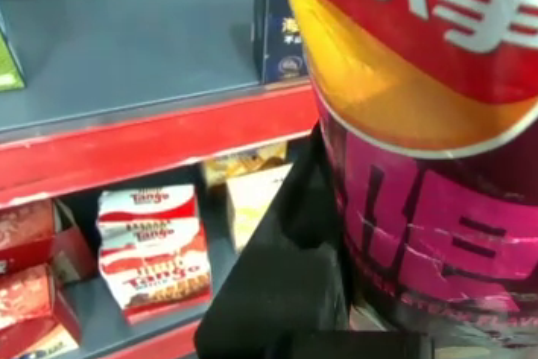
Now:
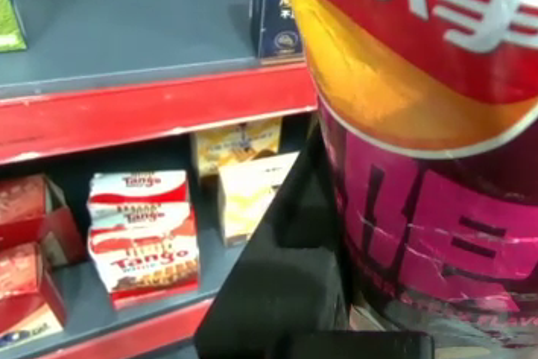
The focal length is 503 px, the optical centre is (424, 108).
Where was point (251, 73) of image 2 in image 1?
[256, 99]
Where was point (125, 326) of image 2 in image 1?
[140, 340]
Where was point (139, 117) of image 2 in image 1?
[143, 152]
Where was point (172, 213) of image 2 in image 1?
[182, 230]
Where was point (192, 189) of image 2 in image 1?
[200, 202]
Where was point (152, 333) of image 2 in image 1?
[168, 346]
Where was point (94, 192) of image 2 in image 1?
[103, 210]
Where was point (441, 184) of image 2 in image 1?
on the gripper
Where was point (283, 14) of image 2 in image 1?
[286, 40]
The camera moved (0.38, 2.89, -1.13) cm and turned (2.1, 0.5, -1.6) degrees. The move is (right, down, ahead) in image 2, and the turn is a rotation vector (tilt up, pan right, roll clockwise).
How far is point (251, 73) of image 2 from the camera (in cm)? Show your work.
In image 1: (256, 99)
Lens distortion: small
Corrected for the turn = (256, 99) rotated by (-2.1, -0.5, 1.6) degrees = (251, 113)
Parallax in y = 113 - 73 = 40 px
Pixels from centre = 113 - 108 = 5 px
Depth = (focal length * move down - pixels from centre * move ahead) / parallax = (503 * 2.89 - 5 * (-1.13)) / 40 = (1453.67 - (-5.65)) / 40 = 1459.32 / 40 = 36.5 cm
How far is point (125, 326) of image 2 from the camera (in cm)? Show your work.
In image 1: (140, 340)
Lens distortion: small
Corrected for the turn = (140, 340) rotated by (-2.1, -0.5, 1.6) degrees = (122, 356)
Parallax in y = 356 - 326 = 30 px
Pixels from centre = 356 - 108 = 248 px
Depth = (focal length * move down - pixels from centre * move ahead) / parallax = (503 * 2.89 - 248 * (-1.13)) / 30 = (1453.67 - (-280.24)) / 30 = 1733.91 / 30 = 57.8 cm
